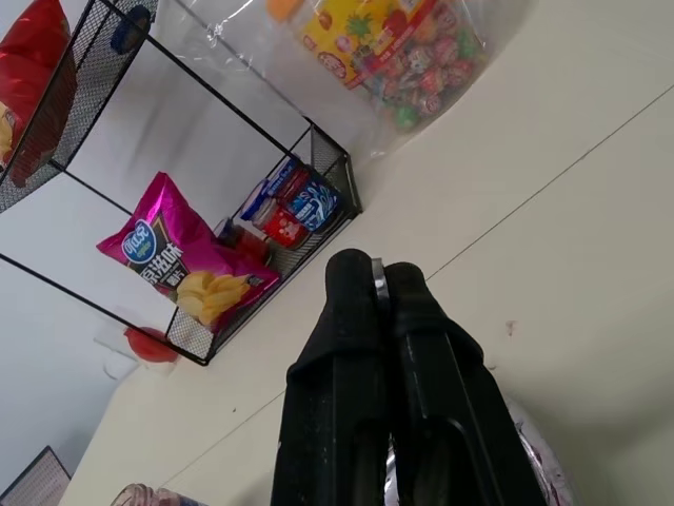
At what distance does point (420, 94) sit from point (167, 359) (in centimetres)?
53.2

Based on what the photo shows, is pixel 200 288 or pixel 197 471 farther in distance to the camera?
pixel 200 288

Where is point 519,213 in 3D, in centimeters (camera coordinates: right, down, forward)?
(11.4, -2.5, 25.4)

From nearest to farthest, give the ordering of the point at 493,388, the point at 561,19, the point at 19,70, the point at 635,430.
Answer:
1. the point at 493,388
2. the point at 635,430
3. the point at 561,19
4. the point at 19,70

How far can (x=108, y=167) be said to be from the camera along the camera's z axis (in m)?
0.62

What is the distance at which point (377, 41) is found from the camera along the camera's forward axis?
38.8 cm

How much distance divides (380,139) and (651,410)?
0.41m

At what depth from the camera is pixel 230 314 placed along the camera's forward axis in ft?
1.76

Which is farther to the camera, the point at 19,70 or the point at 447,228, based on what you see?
the point at 19,70

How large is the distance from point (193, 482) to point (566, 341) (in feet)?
1.13

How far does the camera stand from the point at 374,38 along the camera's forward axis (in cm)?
38.6

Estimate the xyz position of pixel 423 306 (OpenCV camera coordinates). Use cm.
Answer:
(1.7, 0.9, 7.6)

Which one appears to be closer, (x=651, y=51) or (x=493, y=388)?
(x=493, y=388)

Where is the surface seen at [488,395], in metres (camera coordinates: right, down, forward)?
(0.024, 0.022, 0.064)

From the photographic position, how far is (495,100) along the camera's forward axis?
36.0cm

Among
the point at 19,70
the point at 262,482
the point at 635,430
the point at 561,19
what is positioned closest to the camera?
the point at 635,430

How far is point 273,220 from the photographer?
0.50m

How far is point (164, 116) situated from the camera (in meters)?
0.58

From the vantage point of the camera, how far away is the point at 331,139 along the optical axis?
563 mm

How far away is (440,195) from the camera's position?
1.114 feet

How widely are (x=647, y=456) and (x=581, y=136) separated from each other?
188mm

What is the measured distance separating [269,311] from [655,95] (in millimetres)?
389

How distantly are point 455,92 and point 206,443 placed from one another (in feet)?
1.39
